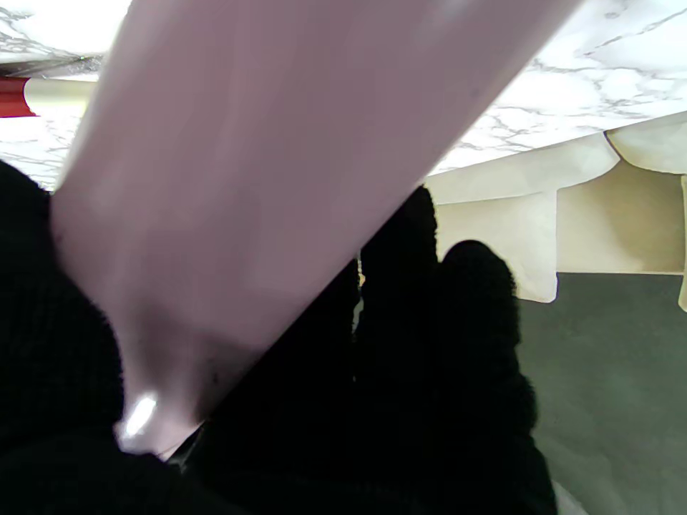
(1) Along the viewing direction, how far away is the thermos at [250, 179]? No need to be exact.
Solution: 3 inches
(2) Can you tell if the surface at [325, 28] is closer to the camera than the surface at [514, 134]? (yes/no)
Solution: Yes
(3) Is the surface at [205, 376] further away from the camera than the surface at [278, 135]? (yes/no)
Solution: Yes
